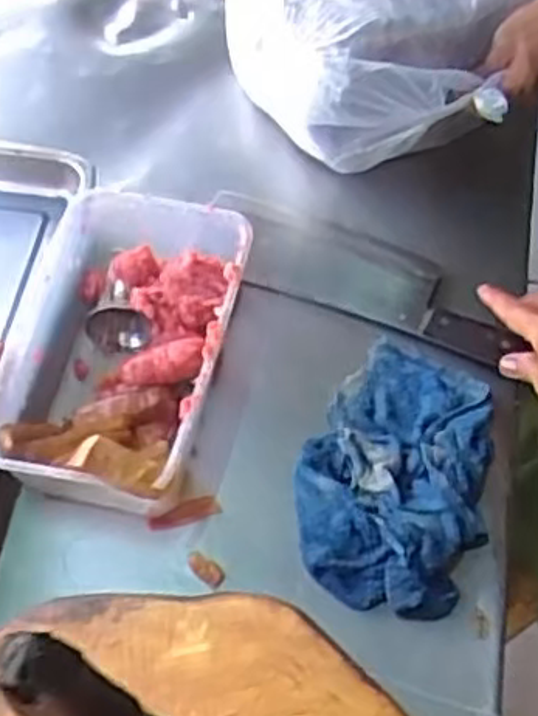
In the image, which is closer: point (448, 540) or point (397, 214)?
point (448, 540)

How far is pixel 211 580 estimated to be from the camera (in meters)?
0.722

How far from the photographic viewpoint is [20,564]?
72.5 centimetres

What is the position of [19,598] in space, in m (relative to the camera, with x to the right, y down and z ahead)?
(-0.183, 0.176, 0.722)

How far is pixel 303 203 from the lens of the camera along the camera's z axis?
894 millimetres

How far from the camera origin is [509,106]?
80.1cm

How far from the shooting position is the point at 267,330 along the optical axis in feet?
2.700

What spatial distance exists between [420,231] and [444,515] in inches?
10.89

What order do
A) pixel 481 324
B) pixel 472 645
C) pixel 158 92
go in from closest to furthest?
1. pixel 472 645
2. pixel 481 324
3. pixel 158 92

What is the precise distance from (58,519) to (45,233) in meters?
0.287

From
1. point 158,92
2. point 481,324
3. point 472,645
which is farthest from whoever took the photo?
point 158,92

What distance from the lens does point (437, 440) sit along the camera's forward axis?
0.764 m

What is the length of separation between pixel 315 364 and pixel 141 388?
146mm

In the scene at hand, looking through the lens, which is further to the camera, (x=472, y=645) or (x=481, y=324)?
(x=481, y=324)

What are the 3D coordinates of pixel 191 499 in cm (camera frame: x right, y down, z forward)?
(-6.0, 10.9, 75.3)

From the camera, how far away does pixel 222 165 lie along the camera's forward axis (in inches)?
36.10

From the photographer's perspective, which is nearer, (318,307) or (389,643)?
(389,643)

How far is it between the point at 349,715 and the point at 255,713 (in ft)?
0.186

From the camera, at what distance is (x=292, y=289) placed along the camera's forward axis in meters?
0.844

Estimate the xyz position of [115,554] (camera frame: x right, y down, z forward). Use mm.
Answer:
(-115, 147, 734)

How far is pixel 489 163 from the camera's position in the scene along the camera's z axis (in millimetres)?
919

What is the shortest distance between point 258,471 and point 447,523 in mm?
153

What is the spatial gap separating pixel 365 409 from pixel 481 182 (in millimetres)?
274
